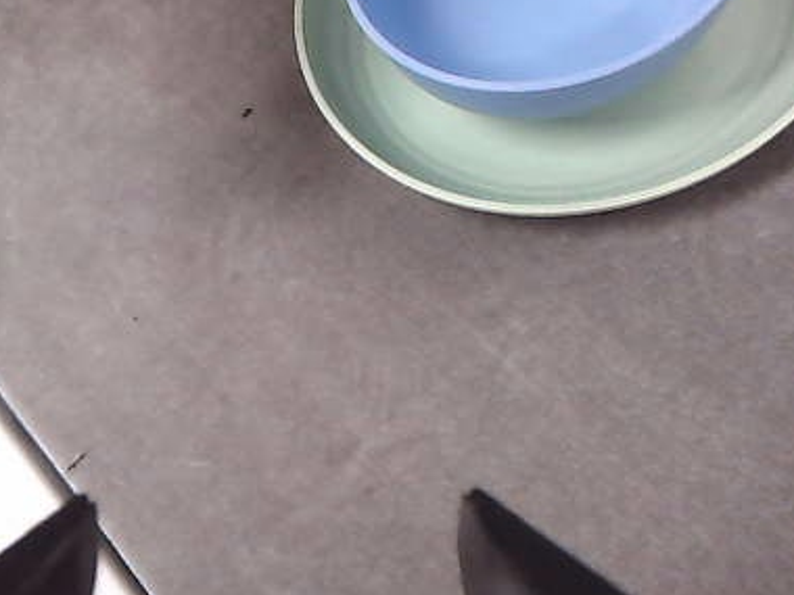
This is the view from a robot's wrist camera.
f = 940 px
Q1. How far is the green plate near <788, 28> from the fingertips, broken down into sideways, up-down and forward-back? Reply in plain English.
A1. It's 7.0 inches right, 1.6 inches up and 9.2 inches forward.

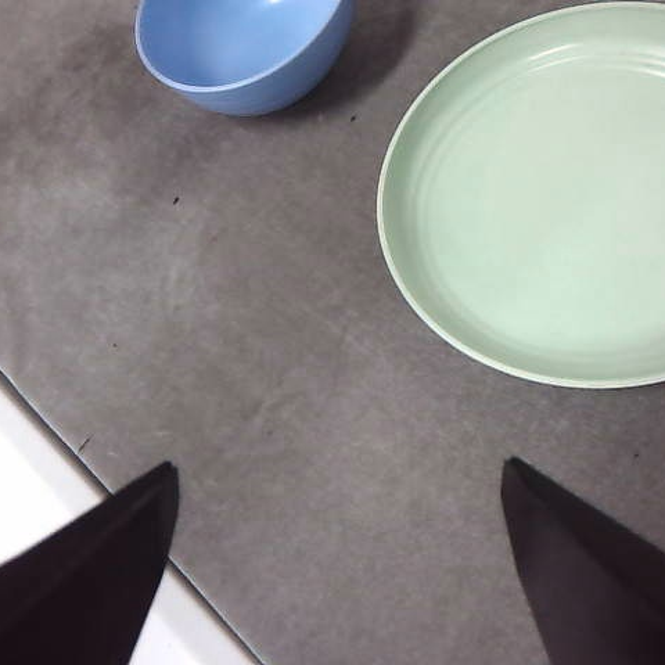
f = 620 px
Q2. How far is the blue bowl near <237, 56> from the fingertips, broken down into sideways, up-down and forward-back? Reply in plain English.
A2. It's 2.7 inches left, 3.6 inches up and 13.8 inches forward.

